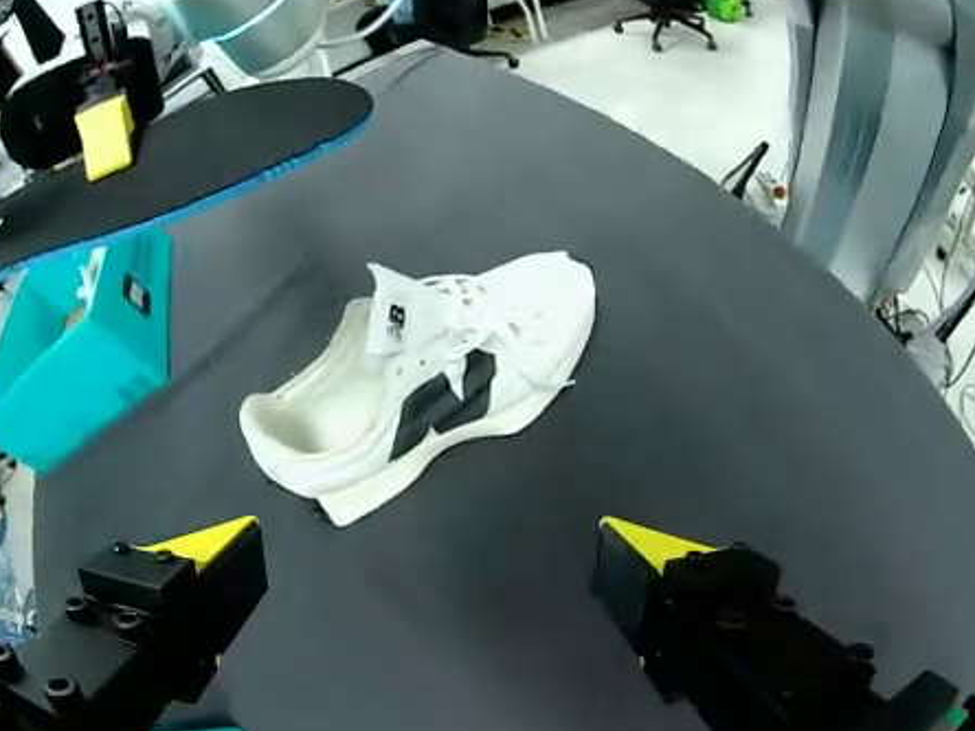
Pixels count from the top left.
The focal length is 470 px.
- Find the distance between the tongue at [407, 319] and the shoe at [438, 363].
- 4.0 cm.
- How far should the jaws open to grab the tongue at [407, 319]?
- 4.2 cm.
- From the camera, how far is the dark insole at [203, 154]?
- 15.7 cm.
